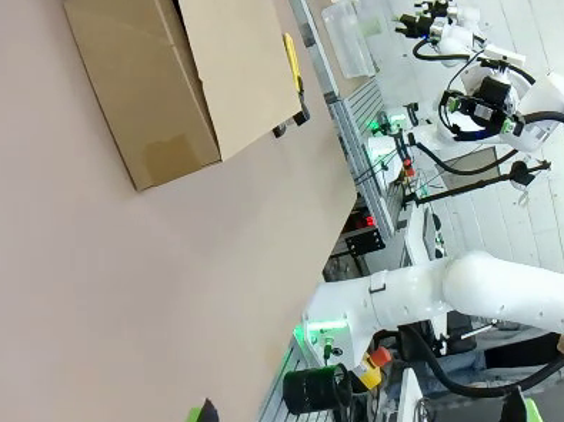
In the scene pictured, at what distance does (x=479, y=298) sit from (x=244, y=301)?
1.552ft

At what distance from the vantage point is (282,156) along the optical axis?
75.6cm

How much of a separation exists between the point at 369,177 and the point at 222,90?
5.233ft

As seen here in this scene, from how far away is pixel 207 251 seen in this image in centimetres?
51.1

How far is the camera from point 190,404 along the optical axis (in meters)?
0.411

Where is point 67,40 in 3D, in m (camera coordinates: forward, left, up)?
(0.390, 0.178, 0.143)

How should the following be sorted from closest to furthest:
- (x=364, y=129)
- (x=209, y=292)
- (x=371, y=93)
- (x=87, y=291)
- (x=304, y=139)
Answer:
(x=87, y=291), (x=209, y=292), (x=304, y=139), (x=364, y=129), (x=371, y=93)

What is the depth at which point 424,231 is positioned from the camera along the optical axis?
2.388 m

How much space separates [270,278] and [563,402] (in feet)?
10.645

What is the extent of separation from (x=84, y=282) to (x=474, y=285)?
685mm

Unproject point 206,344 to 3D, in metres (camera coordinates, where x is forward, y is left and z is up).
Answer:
(0.461, 0.071, -0.121)

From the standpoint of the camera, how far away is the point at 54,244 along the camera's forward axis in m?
0.332

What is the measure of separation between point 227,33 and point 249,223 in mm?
231

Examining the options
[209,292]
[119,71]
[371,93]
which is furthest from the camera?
[371,93]

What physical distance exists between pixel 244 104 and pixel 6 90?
0.204 meters

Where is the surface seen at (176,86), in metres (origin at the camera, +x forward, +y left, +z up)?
(0.390, 0.082, 0.097)

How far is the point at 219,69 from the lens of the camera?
423 millimetres

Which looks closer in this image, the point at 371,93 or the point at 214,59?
the point at 214,59

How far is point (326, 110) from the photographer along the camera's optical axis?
3.373 ft

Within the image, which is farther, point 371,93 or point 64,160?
point 371,93

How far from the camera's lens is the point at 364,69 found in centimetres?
205.5

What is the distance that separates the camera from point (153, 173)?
420 mm

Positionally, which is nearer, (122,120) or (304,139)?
(122,120)
